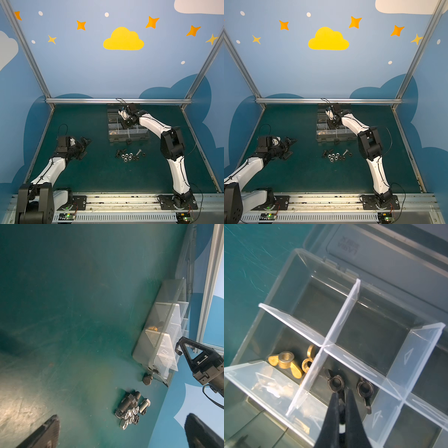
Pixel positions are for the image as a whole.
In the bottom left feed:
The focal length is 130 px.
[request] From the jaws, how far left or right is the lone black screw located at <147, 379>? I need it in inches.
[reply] Seen from the wrist camera, the lone black screw located at <147, 379> is offset from the fingertips by 2.6 in to the right.
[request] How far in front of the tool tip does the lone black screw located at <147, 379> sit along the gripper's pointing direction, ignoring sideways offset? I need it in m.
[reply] Looking down the gripper's axis, the fingertips are behind the lone black screw located at <147, 379> by 0.208 m.
